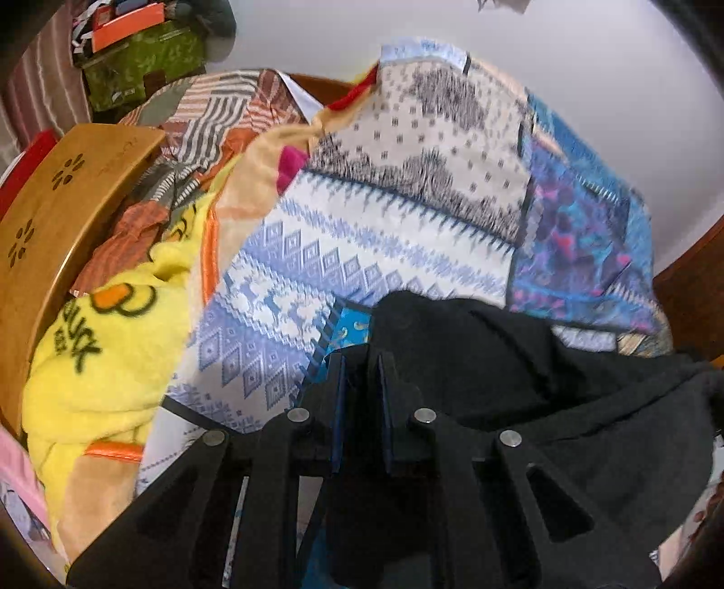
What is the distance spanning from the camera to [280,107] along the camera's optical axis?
1.572 ft

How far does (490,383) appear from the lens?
15.2cm

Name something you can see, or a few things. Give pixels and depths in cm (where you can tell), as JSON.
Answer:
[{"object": "large black garment", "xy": [521, 375], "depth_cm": 15.6}, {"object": "yellow duck blanket", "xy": [113, 326]}, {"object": "patchwork bedspread", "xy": [385, 217], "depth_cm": 23.1}, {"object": "wooden board", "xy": [54, 204]}]

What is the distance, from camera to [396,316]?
17.4 centimetres

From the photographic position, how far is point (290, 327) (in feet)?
0.594

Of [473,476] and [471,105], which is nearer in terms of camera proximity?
[473,476]

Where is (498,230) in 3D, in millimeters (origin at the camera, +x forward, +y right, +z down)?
(234, 128, -58)

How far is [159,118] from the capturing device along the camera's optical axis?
40.2 centimetres

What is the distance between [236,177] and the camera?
0.238 metres

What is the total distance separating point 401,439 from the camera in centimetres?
7.0

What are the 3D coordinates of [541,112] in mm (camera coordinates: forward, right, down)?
(337, 317, -318)

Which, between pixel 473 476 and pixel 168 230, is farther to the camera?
pixel 168 230

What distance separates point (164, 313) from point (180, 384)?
4.2cm

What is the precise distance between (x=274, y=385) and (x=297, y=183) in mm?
175

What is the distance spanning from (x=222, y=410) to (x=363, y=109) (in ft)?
0.972

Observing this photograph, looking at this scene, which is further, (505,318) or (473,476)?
(505,318)

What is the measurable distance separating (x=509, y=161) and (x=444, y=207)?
103mm

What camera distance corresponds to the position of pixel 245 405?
5.85 inches
